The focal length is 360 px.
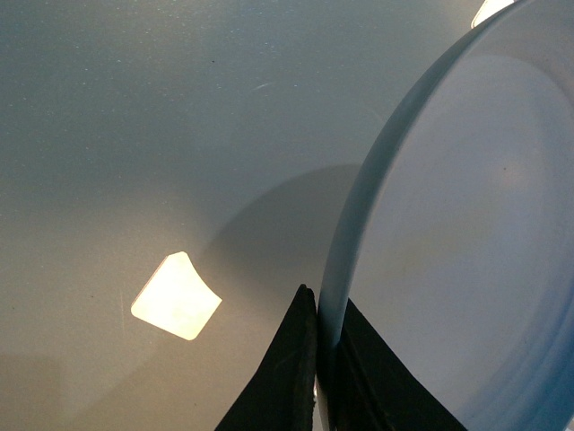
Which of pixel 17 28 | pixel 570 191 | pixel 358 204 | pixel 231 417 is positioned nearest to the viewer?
pixel 231 417

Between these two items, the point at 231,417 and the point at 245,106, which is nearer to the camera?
the point at 231,417

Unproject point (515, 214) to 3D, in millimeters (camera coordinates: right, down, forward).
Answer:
(101, -3, 156)

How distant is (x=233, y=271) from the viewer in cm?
18.0

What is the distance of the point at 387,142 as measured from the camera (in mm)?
82

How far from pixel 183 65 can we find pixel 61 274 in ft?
0.341

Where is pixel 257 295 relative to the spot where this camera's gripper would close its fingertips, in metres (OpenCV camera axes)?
(-0.024, 0.018, 0.086)

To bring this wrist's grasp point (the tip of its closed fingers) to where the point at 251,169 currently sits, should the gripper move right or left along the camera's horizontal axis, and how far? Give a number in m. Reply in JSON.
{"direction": "left", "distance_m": 0.026}

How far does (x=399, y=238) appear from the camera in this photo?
0.122 metres

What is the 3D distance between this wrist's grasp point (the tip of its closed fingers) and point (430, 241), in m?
0.055

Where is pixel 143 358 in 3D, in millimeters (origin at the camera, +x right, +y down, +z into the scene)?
(-67, 65, 166)

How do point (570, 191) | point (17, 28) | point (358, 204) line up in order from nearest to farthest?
point (358, 204), point (17, 28), point (570, 191)

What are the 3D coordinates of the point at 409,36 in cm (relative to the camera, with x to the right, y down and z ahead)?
(7.1, -10.7, 20.6)

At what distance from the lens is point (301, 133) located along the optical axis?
186mm

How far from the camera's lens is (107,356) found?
0.159 meters

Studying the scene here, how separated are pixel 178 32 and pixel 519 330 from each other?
21.8 centimetres

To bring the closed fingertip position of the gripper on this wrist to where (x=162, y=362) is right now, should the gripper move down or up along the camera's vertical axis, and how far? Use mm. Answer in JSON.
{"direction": "down", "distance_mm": 46}

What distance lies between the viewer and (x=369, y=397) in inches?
2.51

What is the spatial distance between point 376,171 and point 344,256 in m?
0.020

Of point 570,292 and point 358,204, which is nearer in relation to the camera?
point 358,204

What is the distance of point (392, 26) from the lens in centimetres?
20.1

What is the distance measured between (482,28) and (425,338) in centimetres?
11.0

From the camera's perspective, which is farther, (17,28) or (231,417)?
(17,28)

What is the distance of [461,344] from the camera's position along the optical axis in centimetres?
15.8

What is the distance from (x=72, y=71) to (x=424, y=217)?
14.8cm

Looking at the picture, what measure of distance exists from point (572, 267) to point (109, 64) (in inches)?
9.71

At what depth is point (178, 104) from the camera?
0.160 metres
